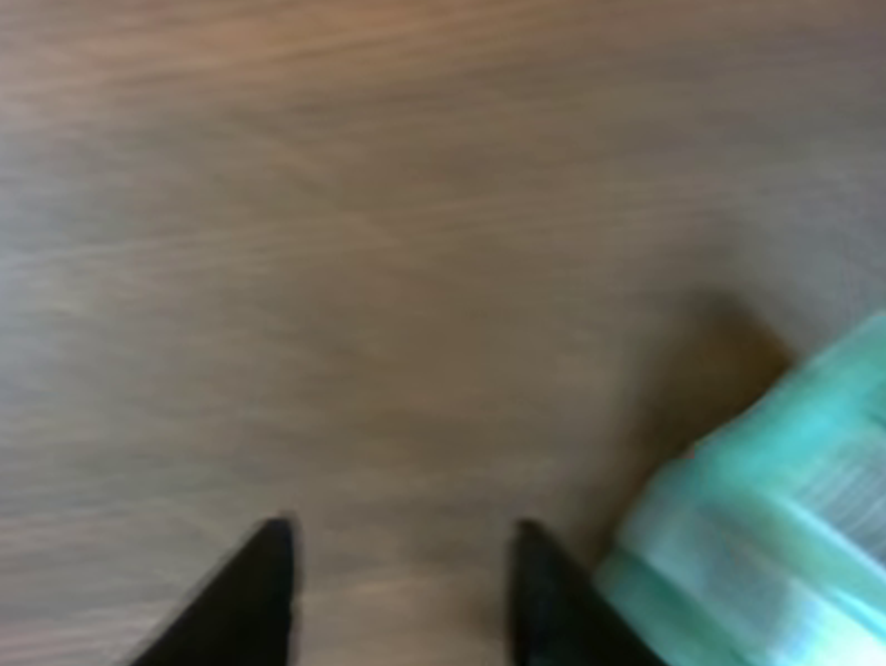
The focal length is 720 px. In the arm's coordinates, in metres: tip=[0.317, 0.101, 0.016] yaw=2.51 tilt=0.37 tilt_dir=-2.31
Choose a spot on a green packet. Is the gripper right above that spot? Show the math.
Green packet: at (867, 549)
Where the gripper would land: (395, 481)
Gap right in the image ≈ 0.069 m
Gap up in the image ≈ -0.004 m
Image right, in the arm's axes = (cos(yaw), sin(yaw)) = (cos(2.51), sin(2.51)) = (-0.807, 0.590)
Image up, in the arm's axes = (-sin(yaw), cos(yaw)) = (-0.590, -0.807)
Move = gap right × image right + gap up × image up = 0.069 × (-0.807, 0.590) + (-0.004) × (-0.590, -0.807) = (-0.053, 0.044) m
Target = tip + move = (0.317, 0.101) + (-0.053, 0.044) = (0.264, 0.145) m
Distance to move = √((-0.053)² + 0.044²) = 0.069 m
Lined up (within 0.02 m)? 0.069 ≥ 0.02, so no
